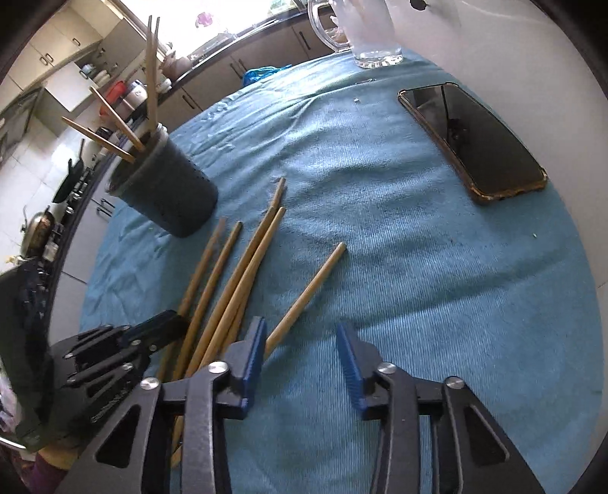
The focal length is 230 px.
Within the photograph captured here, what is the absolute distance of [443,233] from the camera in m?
0.12

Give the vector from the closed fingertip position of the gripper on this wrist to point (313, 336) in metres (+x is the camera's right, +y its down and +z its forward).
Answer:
(0.007, 0.006, 0.002)

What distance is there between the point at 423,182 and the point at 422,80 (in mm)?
184

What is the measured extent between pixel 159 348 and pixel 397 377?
0.16m

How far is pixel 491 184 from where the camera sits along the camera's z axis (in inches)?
4.34

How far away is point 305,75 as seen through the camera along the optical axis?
30.3 cm

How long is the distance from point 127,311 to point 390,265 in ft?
0.94

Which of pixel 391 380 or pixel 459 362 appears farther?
pixel 459 362

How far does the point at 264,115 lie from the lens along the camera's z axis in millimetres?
276

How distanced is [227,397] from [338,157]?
0.615ft

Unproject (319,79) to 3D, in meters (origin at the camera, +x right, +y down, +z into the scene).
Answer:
(0.031, -0.281, 0.275)

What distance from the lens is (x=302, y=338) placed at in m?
0.13

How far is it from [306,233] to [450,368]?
4.96 inches

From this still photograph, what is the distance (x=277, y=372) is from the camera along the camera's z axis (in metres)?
0.13

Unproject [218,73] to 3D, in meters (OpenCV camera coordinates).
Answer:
(-0.464, -1.084, 0.944)

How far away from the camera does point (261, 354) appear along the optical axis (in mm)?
97

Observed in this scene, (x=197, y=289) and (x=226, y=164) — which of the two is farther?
(x=226, y=164)

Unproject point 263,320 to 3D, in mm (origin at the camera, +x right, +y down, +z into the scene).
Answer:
(-18, 28, 110)

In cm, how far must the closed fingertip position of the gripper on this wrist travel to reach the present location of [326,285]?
3.0

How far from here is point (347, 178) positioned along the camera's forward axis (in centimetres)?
16.9

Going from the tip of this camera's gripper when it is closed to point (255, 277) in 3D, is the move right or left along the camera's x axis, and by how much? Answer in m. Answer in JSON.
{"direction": "left", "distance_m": 0.033}

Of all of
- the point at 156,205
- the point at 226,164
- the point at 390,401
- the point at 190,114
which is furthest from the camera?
the point at 190,114

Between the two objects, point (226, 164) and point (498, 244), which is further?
point (226, 164)

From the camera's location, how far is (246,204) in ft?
0.67

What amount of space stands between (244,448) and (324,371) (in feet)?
0.26

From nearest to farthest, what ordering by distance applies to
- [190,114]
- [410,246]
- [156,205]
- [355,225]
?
[410,246] < [355,225] < [156,205] < [190,114]

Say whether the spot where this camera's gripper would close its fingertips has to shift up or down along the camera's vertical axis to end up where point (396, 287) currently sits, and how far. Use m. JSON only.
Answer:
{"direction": "up", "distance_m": 0.023}
